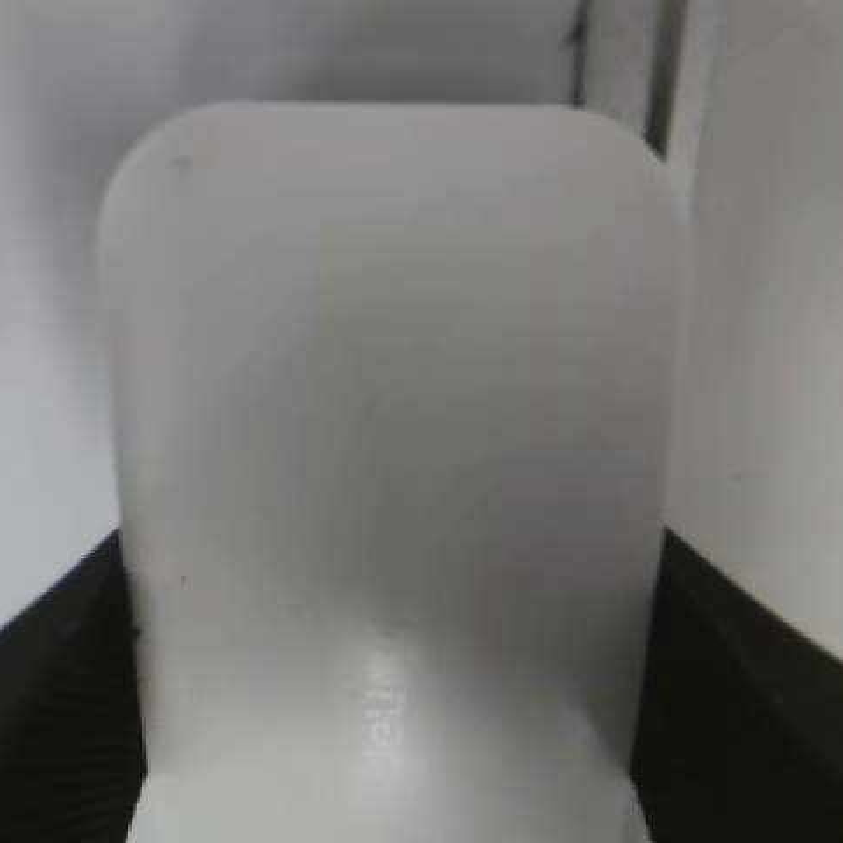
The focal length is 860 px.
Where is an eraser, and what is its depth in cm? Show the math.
Location: (390, 385)
Endpoints: (118, 473), (664, 473)
Size in the image = 664 - 118 = 546 px
True size: about 6.0 cm
Depth = focal length * true size / size in the image = 860 * 6.0 / 546 = 9.5 cm
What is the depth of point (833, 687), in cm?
7.6
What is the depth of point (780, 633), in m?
0.086
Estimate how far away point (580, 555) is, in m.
0.096
